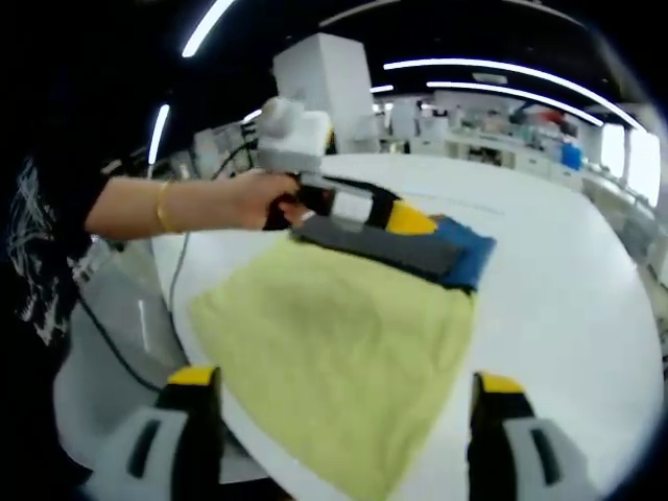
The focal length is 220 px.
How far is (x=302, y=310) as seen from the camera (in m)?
0.262

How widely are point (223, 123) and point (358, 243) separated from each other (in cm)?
621.6

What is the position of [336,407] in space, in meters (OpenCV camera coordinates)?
(-0.005, 0.115, 0.162)

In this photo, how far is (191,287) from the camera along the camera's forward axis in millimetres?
352

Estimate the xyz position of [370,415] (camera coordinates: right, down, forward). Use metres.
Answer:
(0.022, 0.118, 0.152)

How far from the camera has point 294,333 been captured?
0.772 feet

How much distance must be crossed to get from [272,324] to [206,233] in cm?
50.4

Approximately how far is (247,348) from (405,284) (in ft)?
0.674

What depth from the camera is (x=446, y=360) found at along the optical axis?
0.176m

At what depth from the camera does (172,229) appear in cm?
19.2

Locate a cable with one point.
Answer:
(109, 338)

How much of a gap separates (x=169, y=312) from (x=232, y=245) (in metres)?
0.212

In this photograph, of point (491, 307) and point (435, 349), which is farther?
point (491, 307)

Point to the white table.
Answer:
[564, 303]

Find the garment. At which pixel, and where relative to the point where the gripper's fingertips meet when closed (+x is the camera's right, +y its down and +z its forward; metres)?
[334,334], offset (-0.020, 0.010, 0.098)

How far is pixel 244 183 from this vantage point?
0.607 ft

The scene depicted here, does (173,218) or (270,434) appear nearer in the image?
(270,434)

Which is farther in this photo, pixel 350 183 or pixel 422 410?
pixel 350 183

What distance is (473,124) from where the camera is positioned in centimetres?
386.8

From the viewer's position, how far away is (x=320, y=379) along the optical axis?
0.612 ft
